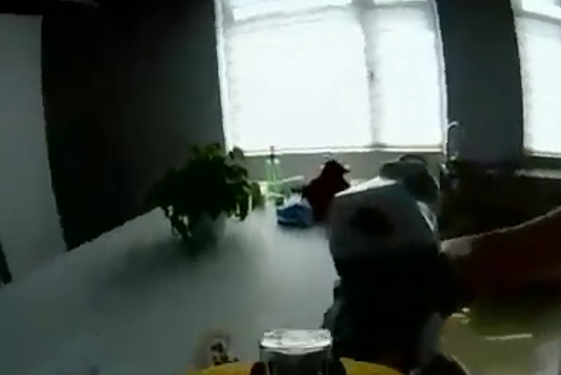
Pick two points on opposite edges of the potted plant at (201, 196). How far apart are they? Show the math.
Physical size ≈ 33.4 cm
Endpoints: (171, 222), (242, 162)
Size in the image = √((242 - 171)² + (222 - 162)²) = 93 px
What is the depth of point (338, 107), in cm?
239.7
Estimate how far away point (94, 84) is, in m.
2.753
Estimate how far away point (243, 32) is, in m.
2.382
